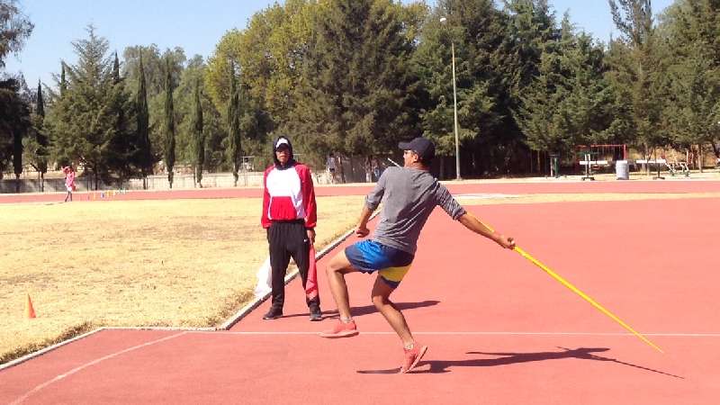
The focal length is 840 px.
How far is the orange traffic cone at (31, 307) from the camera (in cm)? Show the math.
Opposite edges: (28, 294), (32, 318)
True size: about 27.5 cm
Size in pixels = sqrt((32 - 28)^2 + (318 - 294)^2) = 24 px
Distance = focal length * true size / size in pixels = 840 * 27.5 / 24 = 962.5 cm
